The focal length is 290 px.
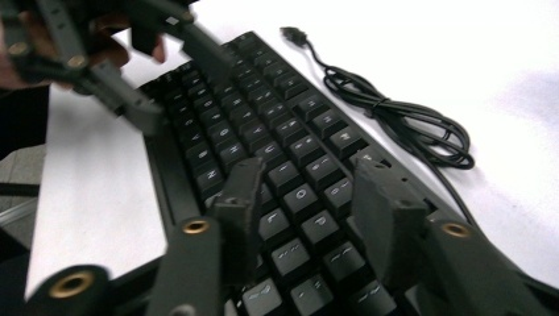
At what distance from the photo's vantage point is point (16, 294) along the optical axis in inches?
9.63

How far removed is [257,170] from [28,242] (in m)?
1.346

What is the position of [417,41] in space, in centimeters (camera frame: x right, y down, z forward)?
(11.8, -10.0, 24.5)

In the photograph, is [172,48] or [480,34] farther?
[172,48]

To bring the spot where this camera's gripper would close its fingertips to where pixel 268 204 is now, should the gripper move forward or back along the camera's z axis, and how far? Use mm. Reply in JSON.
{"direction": "forward", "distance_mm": 39}

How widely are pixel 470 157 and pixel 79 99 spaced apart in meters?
0.354

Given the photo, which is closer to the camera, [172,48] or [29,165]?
[172,48]

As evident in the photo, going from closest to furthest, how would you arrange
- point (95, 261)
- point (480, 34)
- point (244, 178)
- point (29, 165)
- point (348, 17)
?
point (244, 178) < point (95, 261) < point (480, 34) < point (348, 17) < point (29, 165)

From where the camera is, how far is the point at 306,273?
0.416 feet

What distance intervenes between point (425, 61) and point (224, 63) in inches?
6.18

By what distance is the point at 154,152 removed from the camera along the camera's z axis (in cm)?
20.3

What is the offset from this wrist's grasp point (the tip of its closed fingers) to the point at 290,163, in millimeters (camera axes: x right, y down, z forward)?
(-2, -3, 50)

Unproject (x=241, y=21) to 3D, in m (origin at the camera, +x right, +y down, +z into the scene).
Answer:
(-0.044, -0.162, 0.339)

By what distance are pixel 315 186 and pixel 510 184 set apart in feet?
0.334

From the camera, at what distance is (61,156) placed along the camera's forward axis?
0.247m

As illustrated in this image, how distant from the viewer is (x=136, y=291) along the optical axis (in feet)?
0.204

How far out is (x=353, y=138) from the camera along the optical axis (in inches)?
6.37

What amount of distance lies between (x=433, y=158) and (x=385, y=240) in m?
0.112

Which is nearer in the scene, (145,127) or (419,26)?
(145,127)

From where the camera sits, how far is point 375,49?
0.819 ft

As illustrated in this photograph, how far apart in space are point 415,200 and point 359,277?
0.063 meters

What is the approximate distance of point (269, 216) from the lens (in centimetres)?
14.5

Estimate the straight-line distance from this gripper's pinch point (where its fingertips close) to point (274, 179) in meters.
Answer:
0.048

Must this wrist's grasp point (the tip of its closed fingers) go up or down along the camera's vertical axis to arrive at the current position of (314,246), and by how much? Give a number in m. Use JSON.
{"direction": "down", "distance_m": 0.034}

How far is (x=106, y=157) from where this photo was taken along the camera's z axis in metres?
0.233

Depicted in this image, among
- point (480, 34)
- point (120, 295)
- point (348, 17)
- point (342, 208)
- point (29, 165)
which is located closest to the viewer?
point (120, 295)

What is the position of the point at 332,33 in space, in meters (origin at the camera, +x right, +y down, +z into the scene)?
(0.053, -0.122, 0.280)
